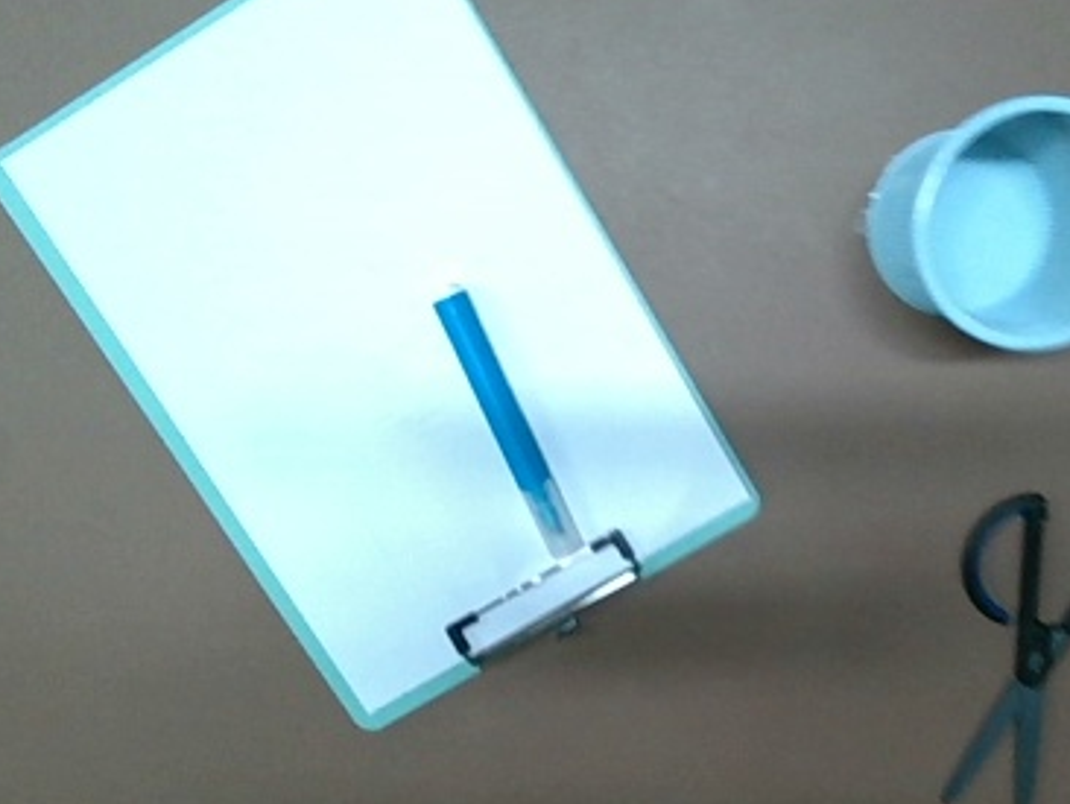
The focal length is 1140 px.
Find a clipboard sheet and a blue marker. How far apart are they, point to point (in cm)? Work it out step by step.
Clipboard sheet: pixel (255, 211), depth ≈ 49.8 cm
Blue marker: pixel (457, 314), depth ≈ 49.1 cm
Difference in the image plane ≈ 10.2 cm
Depth difference = 49.8 - 49.1 = 0.7 cm
Total distance = √(difference in the image plane² + depth difference²) = √(10.2² + 0.7²) = 10.2 cm
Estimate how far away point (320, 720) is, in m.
0.545
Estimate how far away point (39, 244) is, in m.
0.500
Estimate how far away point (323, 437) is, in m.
0.517
